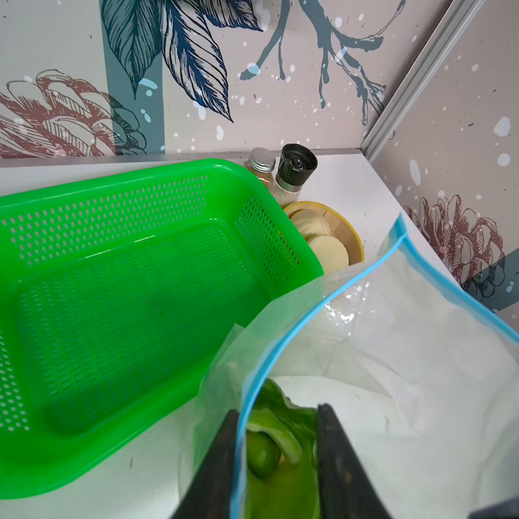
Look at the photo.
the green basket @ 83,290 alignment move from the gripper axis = 25 cm left / 12 cm down
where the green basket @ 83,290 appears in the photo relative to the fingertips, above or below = above
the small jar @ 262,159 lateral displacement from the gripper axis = 2 cm left
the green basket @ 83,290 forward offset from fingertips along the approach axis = 25 cm
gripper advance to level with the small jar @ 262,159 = 41 cm
